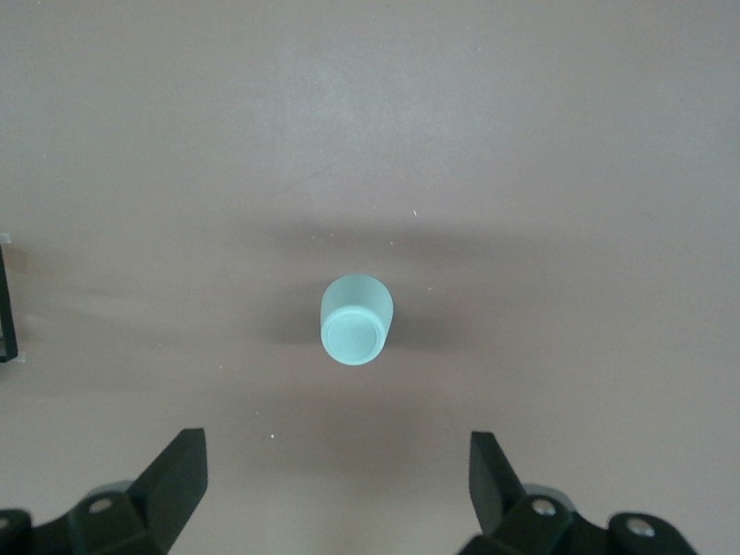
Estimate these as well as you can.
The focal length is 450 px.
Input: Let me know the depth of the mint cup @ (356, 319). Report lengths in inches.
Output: about 15.4 inches
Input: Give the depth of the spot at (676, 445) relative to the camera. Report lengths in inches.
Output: about 20.1 inches
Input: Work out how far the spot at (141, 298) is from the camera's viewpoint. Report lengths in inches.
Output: about 18.7 inches
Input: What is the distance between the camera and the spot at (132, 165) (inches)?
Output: about 17.3 inches
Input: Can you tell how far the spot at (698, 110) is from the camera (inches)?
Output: about 16.5 inches
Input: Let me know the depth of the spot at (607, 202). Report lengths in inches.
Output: about 17.4 inches
